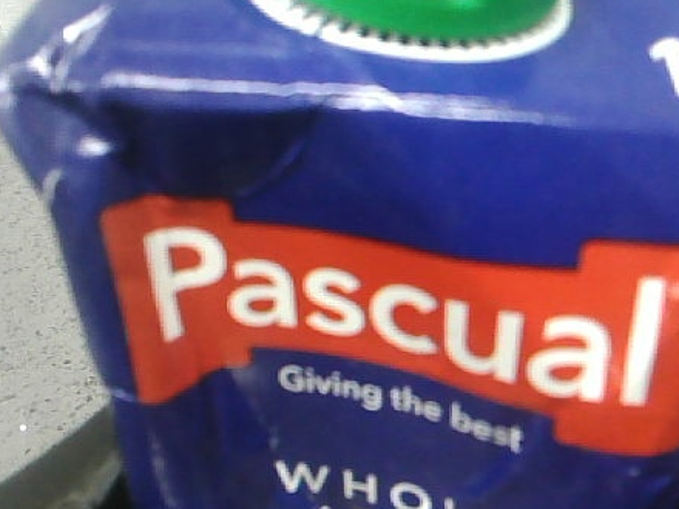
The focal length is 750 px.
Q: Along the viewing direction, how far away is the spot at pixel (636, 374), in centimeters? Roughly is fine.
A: About 6 cm.
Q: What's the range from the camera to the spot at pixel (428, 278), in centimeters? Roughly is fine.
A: About 6 cm.
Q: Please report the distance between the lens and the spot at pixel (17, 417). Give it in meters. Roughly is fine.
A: About 0.30 m.
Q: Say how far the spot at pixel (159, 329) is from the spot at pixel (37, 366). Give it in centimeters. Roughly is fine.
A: About 28 cm.
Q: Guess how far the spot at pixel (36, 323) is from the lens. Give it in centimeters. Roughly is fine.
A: About 34 cm.
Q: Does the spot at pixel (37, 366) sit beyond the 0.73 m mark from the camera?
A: No.
